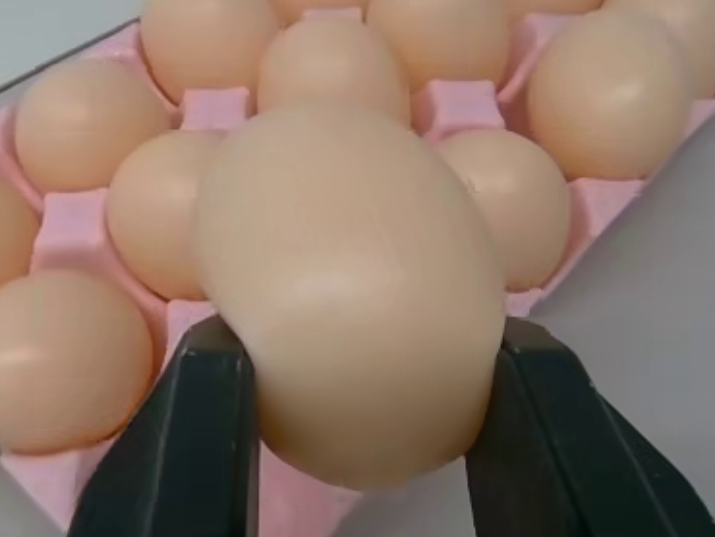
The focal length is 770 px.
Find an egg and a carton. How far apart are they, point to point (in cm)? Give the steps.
Egg: at (348, 286), depth ≈ 8.3 cm
Carton: at (60, 238), depth ≈ 16.6 cm
Difference across the image ≈ 5.7 cm
Depth difference = 16.6 - 8.3 = 8.3 cm
Distance = √(difference across the image² + depth difference²) = √(5.7² + 8.3²) = 10.1 cm
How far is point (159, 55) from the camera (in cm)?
20.3
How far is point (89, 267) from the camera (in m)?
0.164
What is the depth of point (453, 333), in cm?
8.3
